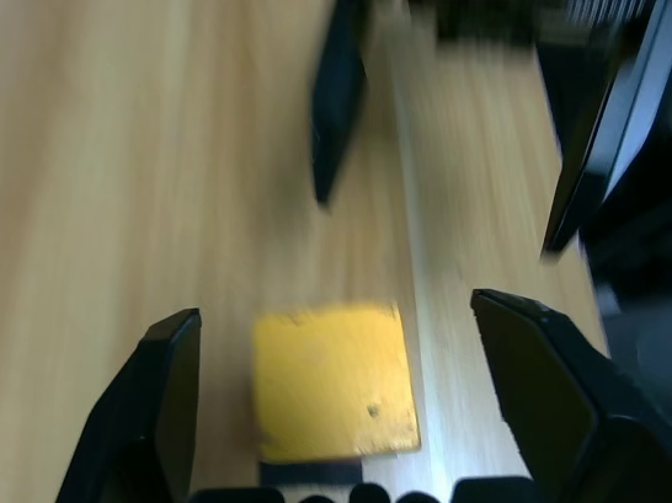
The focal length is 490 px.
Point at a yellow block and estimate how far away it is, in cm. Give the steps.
Position in the image: (331, 370)
Endpoints: (255, 392), (409, 374)
Span in the image = √((409 − 255)² + (392 − 374)²) = 155 px
Physical span ≈ 5.1 cm
Distance from the camera = focal length × physical span / span in the image = 490 × 5.1 / 155 = 16.1 cm
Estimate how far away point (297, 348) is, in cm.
16.4
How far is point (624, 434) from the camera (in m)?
0.073
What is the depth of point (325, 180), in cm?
16.4
